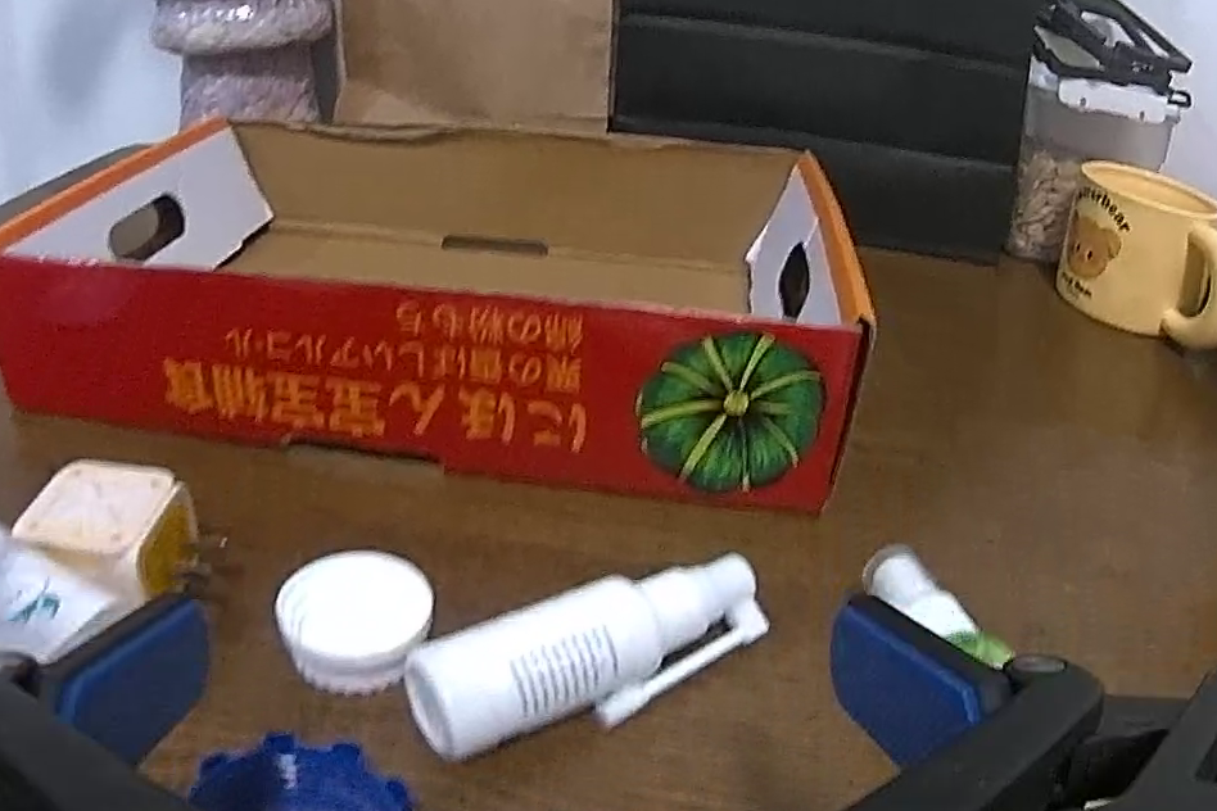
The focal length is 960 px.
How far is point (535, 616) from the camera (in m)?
0.224
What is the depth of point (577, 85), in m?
0.606
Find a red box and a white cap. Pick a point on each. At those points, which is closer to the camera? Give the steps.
Red box: pixel (587, 311), depth ~ 28.7 cm
White cap: pixel (352, 612), depth ~ 24.0 cm
Comparison: 24.0 < 28.7
Closer: white cap
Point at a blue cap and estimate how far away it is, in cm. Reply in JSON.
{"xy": [316, 809], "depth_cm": 17.7}
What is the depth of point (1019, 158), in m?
0.529
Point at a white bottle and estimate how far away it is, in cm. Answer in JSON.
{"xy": [480, 687], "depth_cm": 20.7}
